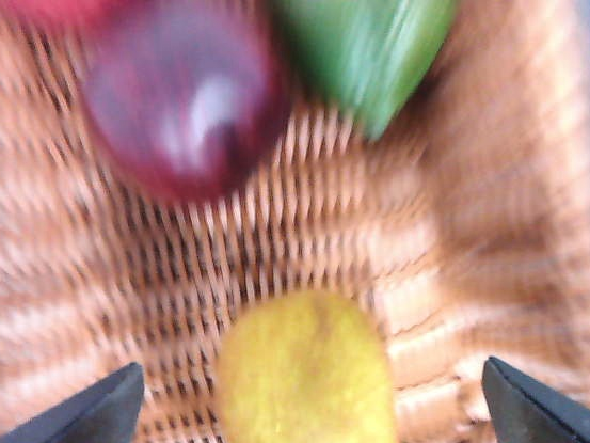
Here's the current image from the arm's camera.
<question>Suppose the brown wicker basket at [462, 224] gets flicked horizontally so it leaves the picture as soon as possible. Does it go left or right?</question>
<answer>right</answer>
<question>If you ran np.fliplr on the photo, which side would the brown wicker basket at [462, 224] appear on, left or right?</question>
<answer>left</answer>
